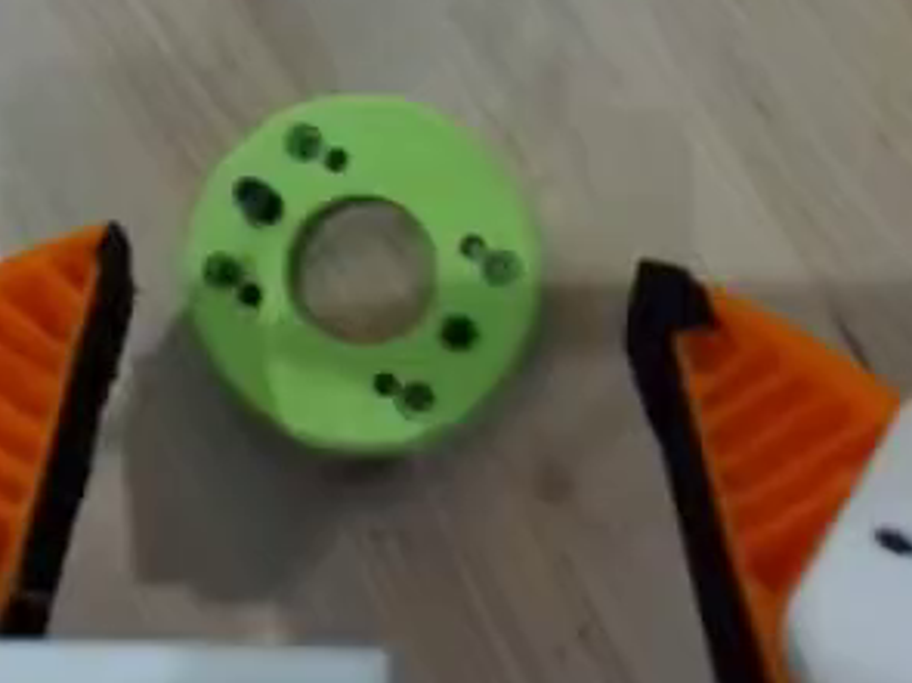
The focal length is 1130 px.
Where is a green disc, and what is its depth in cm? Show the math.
Pixel: (366, 397)
Edge pixels: (240, 147), (487, 394)
Span in pixels = sqrt((487 - 240)^2 + (394 - 147)^2) = 349 px
True span: about 8.6 cm
Distance from the camera = focal length * true span / span in pixels = 1130 * 8.6 / 349 = 27.8 cm
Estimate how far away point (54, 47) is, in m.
0.307
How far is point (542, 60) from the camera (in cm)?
29.9
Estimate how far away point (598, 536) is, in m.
0.288
